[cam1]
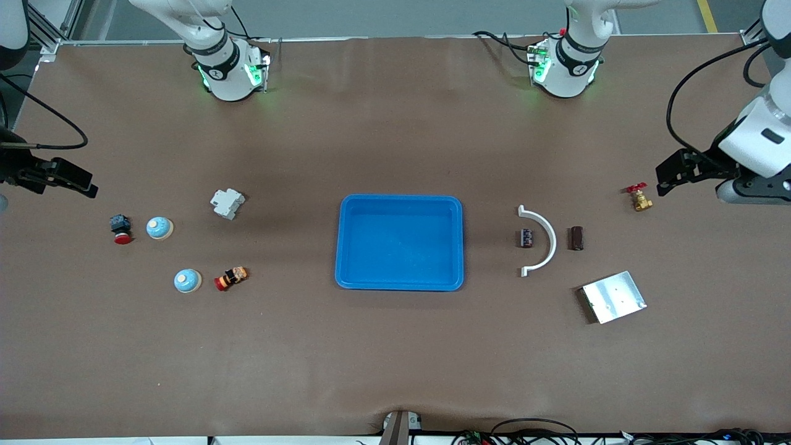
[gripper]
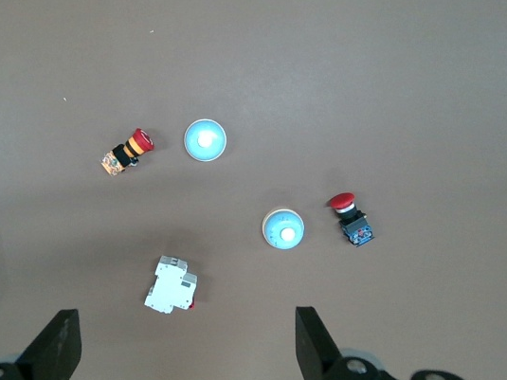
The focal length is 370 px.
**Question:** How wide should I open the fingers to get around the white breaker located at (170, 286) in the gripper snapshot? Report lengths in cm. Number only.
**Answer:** 6.4

